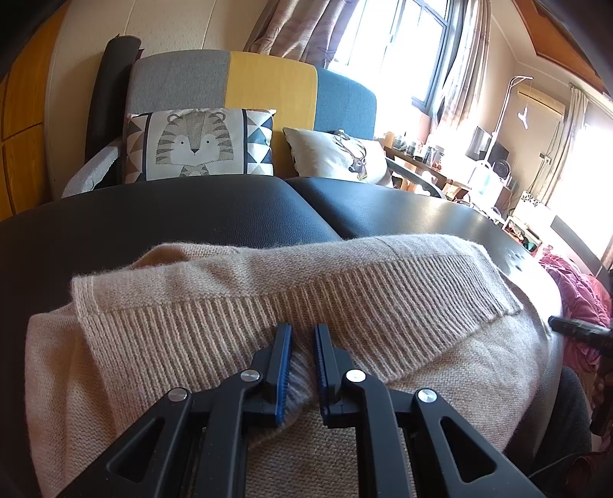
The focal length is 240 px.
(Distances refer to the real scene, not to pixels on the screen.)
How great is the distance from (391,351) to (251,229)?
0.186 meters

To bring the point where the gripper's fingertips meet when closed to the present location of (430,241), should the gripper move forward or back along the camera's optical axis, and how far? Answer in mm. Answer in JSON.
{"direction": "forward", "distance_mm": 47}

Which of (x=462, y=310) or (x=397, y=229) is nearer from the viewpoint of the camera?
(x=462, y=310)

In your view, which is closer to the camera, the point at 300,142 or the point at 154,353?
the point at 154,353

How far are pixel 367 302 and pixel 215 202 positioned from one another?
232 mm

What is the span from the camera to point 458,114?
1.212 meters

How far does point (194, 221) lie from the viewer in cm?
23.1

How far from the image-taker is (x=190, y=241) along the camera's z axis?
0.674 feet

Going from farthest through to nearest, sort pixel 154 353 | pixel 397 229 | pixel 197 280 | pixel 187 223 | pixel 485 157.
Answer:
1. pixel 485 157
2. pixel 397 229
3. pixel 187 223
4. pixel 197 280
5. pixel 154 353

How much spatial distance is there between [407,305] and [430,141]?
1.804 m

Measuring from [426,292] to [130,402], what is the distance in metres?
0.177

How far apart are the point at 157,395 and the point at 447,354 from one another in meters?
0.150

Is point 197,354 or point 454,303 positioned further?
point 454,303

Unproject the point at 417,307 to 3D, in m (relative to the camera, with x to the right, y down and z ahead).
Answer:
(0.069, 0.024, 0.128)

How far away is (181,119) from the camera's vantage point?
54.8 centimetres

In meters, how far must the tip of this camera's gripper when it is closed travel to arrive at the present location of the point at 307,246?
0.051

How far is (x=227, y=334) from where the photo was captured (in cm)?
10.1

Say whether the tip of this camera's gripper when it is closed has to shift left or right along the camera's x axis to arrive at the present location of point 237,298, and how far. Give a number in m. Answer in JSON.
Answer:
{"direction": "left", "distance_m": 0.032}

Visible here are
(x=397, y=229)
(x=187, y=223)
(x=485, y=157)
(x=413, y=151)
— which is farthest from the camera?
(x=485, y=157)

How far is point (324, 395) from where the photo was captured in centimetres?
6.8

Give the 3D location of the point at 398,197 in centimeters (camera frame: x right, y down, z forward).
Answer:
(21.5, -15.5, 47.4)

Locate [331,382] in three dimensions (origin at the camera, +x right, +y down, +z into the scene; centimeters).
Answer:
(1.0, 3.9, 7.2)

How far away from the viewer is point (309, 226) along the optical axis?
0.274 meters

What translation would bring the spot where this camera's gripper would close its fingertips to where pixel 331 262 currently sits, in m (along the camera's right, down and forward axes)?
(0.018, -0.037, 0.007)

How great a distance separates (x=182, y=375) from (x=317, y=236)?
0.671 ft

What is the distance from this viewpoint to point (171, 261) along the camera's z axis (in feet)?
0.421

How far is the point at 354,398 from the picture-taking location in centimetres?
6.6
